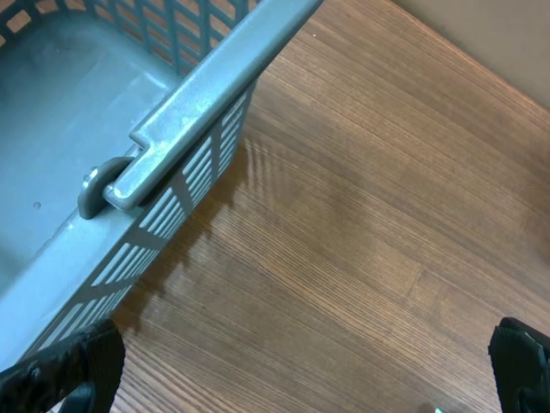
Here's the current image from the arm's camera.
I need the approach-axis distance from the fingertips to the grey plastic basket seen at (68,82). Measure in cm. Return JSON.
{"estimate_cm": 30.6}
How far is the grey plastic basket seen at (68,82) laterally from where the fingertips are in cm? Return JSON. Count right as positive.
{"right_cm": -23.5}
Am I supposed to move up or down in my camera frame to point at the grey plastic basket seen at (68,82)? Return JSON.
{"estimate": "up"}
